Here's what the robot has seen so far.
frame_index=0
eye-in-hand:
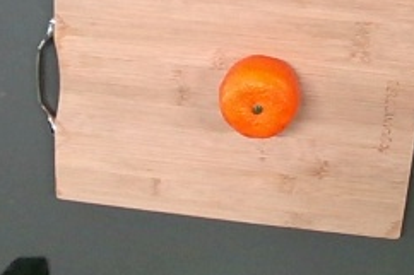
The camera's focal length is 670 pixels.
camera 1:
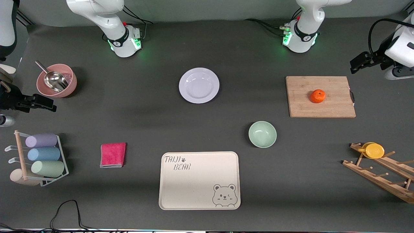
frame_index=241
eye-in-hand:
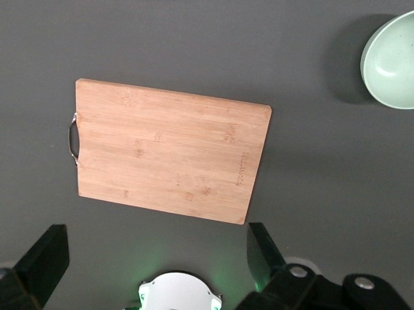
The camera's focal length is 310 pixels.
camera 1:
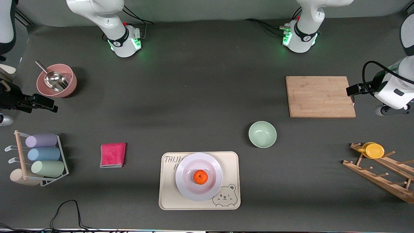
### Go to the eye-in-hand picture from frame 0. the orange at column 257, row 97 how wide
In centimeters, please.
Looks like 6.8 cm.

